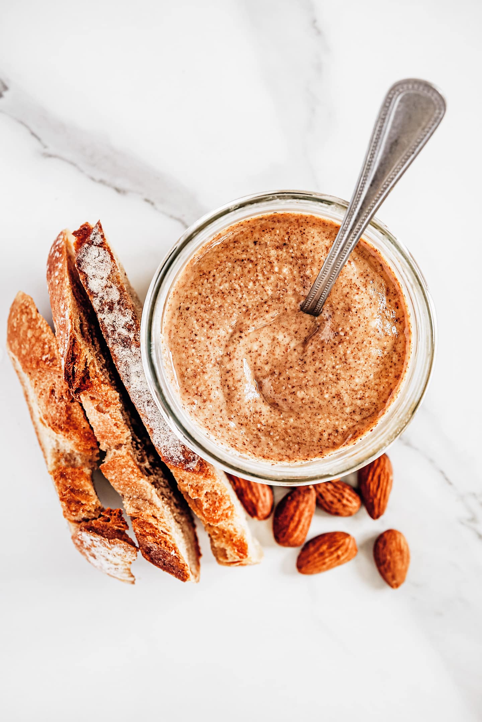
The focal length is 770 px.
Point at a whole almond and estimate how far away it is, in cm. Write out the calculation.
Location: (376, 485)
Endpoints: (373, 518), (379, 456)
Span in pixels = √((379 − 373)² + (518 − 456)²) = 62 px
Real span ≈ 2.5 cm
Distance from the camera = focal length × real span / span in pixels = 770 × 2.5 / 62 = 31.0 cm
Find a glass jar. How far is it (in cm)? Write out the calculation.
Location: (345, 453)
Endpoints: (155, 275), (417, 407)
Span in pixels = √((417 − 155)² + (407 − 275)²) = 293 px
Real span ≈ 9.9 cm
Distance from the camera = focal length × real span / span in pixels = 770 × 9.9 / 293 = 26.0 cm
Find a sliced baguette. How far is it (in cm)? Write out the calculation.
Location: (119, 425)
Endpoints: (50, 251), (183, 580)
Span in pixels = √((183 − 50)² + (580 − 251)²) = 355 px
Real span ≈ 13.2 cm
Distance from the camera = focal length × real span / span in pixels = 770 × 13.2 / 355 = 28.6 cm
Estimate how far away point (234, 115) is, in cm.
30.3
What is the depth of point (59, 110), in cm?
30.4
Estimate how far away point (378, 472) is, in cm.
31.4
